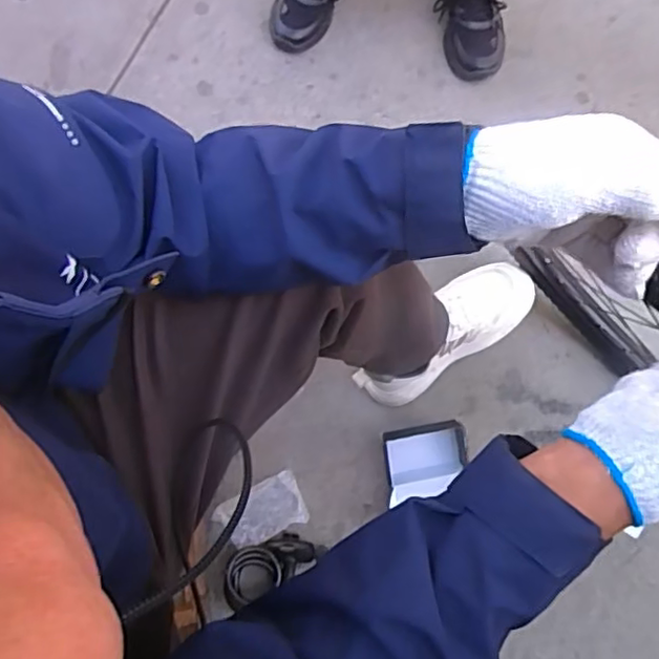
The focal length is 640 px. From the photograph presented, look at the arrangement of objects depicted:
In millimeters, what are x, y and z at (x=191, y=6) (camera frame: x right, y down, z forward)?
(-253, -590, 1170)

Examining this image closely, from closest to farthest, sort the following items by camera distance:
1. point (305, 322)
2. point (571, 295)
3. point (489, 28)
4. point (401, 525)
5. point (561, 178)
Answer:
1. point (561, 178)
2. point (401, 525)
3. point (305, 322)
4. point (571, 295)
5. point (489, 28)

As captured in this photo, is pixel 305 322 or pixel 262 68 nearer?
pixel 305 322

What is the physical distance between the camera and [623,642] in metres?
0.912

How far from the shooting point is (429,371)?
944 millimetres

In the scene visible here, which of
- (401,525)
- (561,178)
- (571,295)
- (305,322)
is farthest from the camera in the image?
(571,295)

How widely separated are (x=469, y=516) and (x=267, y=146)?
263 mm

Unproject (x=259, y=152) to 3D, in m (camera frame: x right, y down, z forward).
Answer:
(-0.046, -0.116, 0.420)

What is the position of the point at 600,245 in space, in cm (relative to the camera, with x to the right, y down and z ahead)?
(17.6, -5.5, 41.6)

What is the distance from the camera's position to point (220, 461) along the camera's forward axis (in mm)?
585

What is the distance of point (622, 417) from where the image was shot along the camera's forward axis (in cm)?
33.8

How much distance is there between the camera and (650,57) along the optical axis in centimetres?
116.4

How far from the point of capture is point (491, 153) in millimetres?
362

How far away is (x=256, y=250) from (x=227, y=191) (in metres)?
0.045

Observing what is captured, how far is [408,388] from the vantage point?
945 millimetres

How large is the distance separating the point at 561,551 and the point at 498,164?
8.30 inches

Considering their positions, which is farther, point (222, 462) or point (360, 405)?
point (360, 405)

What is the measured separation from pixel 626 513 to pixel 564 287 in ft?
1.947

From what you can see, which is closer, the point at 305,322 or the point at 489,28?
the point at 305,322

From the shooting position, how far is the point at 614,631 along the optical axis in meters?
0.914

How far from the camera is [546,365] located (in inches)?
38.87

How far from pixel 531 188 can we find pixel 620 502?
6.74 inches
